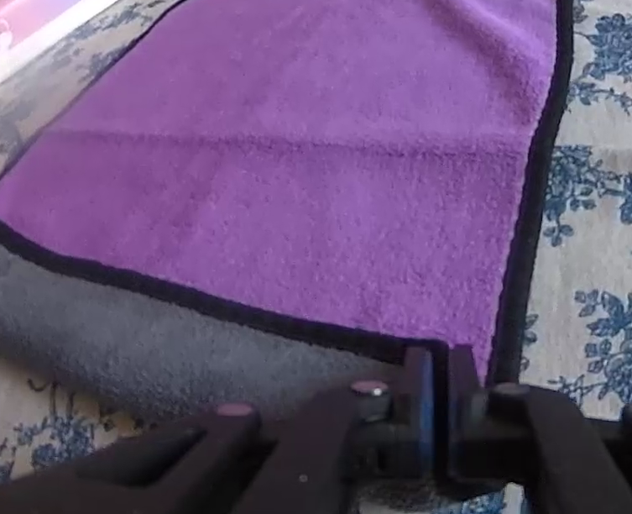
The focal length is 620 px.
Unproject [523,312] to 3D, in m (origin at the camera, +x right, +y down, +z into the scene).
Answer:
(0.064, 0.018, 0.187)

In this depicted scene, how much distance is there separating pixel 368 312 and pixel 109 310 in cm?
9.2

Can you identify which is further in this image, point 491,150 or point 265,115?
point 265,115

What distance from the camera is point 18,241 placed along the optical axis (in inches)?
10.23

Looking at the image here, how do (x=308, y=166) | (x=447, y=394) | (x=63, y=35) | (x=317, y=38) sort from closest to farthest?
1. (x=447, y=394)
2. (x=308, y=166)
3. (x=317, y=38)
4. (x=63, y=35)

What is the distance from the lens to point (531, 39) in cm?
28.8

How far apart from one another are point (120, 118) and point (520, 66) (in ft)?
0.697

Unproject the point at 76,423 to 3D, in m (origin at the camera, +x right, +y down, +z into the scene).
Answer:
(-0.086, 0.059, 0.203)

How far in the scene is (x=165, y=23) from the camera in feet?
1.336

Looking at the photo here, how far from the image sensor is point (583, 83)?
262 millimetres

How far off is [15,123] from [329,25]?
0.719 feet

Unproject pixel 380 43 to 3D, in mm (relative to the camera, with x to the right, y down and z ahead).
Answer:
(32, -114, 318)

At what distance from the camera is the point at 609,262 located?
194 mm

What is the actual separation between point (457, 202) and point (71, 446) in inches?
6.50

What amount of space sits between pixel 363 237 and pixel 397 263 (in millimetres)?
19

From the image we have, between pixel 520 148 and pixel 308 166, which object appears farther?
pixel 308 166

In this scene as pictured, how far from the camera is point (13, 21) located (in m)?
0.422

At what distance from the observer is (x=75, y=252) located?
0.855ft

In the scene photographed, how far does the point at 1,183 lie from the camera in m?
0.318

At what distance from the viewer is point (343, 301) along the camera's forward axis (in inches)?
8.16

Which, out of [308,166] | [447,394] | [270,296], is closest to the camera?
[447,394]

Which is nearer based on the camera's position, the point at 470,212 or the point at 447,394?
the point at 447,394

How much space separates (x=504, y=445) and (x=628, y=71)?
9.46 inches
